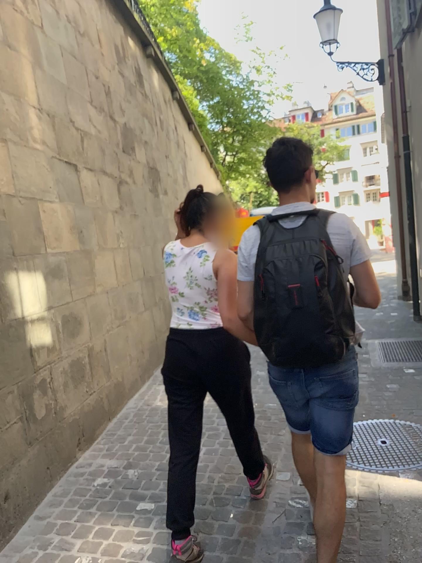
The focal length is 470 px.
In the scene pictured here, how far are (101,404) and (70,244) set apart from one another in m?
1.26

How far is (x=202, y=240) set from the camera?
2135mm

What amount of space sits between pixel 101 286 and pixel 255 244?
8.02 ft

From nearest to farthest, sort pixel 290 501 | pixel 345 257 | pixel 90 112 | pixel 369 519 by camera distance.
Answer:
pixel 345 257 → pixel 369 519 → pixel 290 501 → pixel 90 112

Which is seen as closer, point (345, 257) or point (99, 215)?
point (345, 257)

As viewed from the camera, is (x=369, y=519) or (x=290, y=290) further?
(x=369, y=519)

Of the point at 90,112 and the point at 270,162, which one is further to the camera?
the point at 90,112

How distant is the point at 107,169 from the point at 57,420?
2.42 m

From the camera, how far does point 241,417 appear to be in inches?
89.0

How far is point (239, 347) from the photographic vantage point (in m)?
2.12

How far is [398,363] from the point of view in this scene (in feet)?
14.8

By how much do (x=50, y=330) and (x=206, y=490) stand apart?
1.36 m

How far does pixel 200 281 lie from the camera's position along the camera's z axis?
2049 mm

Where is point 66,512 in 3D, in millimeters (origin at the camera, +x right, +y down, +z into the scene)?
(-781, 1244, 2531)

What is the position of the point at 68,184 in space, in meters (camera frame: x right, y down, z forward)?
(-1.07, -0.70, 3.51)

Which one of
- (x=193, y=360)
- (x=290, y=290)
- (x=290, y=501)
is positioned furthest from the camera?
(x=290, y=501)

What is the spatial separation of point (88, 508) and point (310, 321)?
1787mm

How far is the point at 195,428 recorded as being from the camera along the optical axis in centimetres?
213

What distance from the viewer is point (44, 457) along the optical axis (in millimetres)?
2756

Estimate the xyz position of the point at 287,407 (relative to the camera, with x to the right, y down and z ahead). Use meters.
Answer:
(0.31, 0.51, 1.91)

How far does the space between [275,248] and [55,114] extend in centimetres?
252

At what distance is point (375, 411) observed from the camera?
3650 millimetres

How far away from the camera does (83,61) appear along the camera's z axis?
429 centimetres
